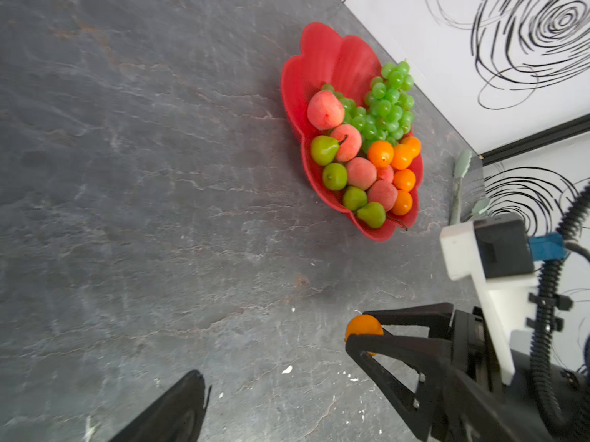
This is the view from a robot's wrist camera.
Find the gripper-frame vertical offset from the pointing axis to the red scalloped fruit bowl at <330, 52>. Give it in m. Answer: The TCP, moving up or down in the gripper's own frame to center on the red scalloped fruit bowl at <330, 52>, needs to go 0.131 m up.
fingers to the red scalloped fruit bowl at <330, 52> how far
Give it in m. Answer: The red scalloped fruit bowl at <330, 52> is located 0.343 m from the end effector's fingertips.
